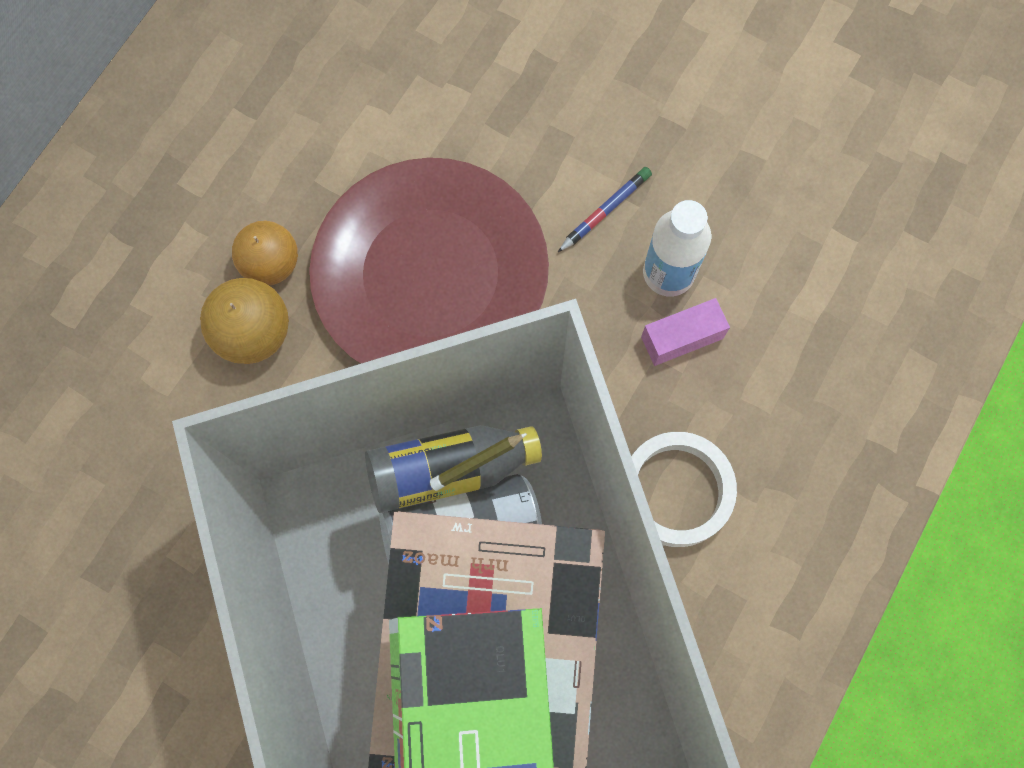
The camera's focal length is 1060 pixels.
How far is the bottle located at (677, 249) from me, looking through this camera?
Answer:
Approximately 90.1 cm.
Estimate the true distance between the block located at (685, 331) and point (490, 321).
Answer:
18.0 cm or so.
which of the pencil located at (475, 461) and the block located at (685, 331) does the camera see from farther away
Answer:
the block
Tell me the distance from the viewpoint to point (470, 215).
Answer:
It's about 101.4 cm away.
